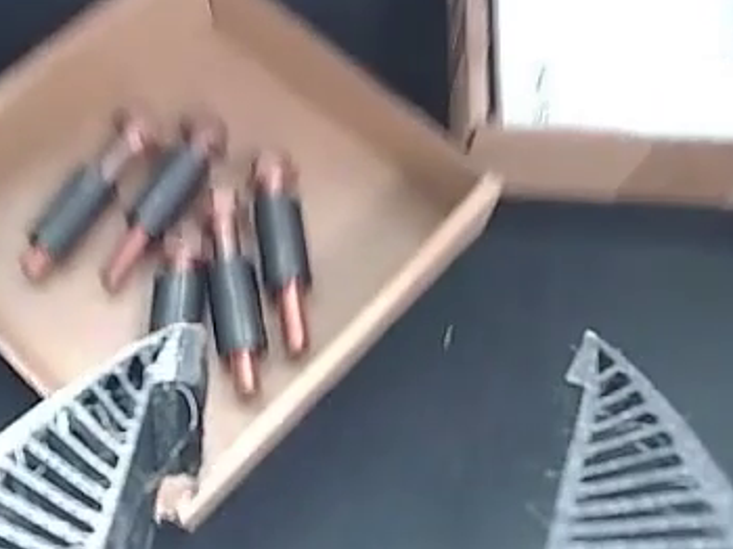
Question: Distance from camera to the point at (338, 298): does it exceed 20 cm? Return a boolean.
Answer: true

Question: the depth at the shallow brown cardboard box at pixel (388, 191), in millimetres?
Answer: Approximately 362 mm.

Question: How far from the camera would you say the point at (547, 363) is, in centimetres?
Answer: Estimated at 34.8 cm.

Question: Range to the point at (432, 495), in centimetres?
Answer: Its depth is about 32.9 cm.

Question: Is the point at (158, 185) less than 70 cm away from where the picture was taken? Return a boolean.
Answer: true

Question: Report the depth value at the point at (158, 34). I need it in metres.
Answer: 0.364 m.

